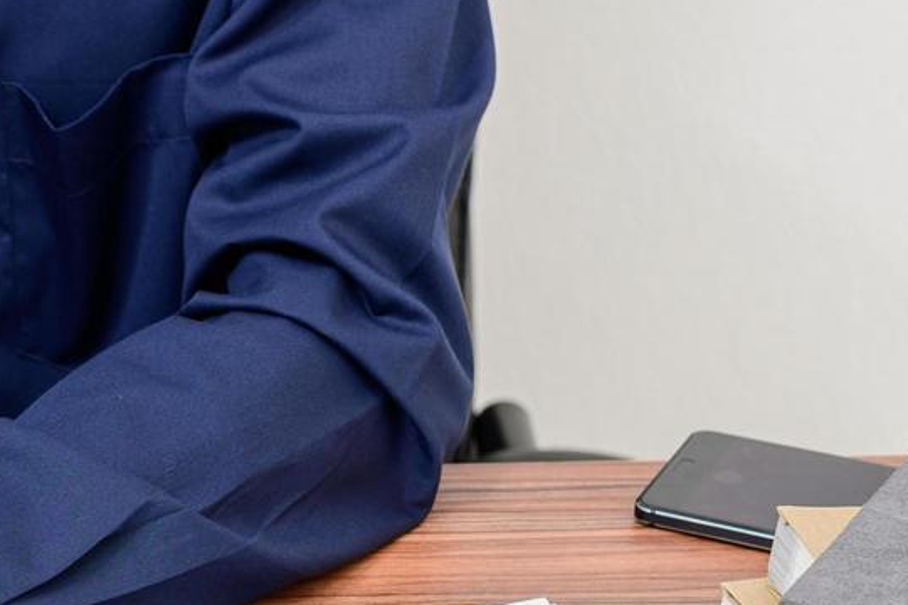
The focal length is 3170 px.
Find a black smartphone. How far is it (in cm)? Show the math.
Location: (749, 486)
Opposite edges: (634, 505), (890, 474)
Apparent span = √((890 − 634)² + (505 − 474)²) = 258 px
True span ≈ 9.3 cm
Depth = focal length × true span / apparent span = 3170 × 9.3 / 258 = 114.3 cm
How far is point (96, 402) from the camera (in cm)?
107.2
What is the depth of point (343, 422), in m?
1.094
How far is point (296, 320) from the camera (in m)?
1.100
